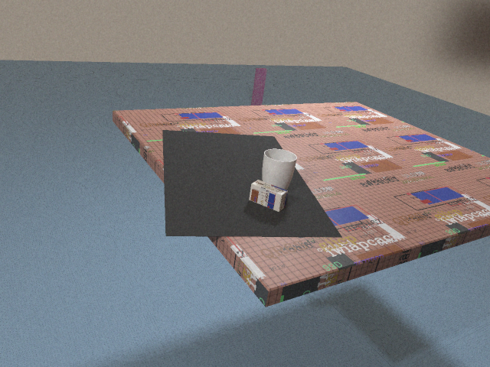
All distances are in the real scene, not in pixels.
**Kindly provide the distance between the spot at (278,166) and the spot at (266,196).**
0.059 m

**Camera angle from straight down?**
64°

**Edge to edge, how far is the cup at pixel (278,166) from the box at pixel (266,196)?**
0.022 m

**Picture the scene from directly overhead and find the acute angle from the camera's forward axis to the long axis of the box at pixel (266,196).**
62°

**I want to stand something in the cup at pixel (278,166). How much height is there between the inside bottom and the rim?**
0.064 m

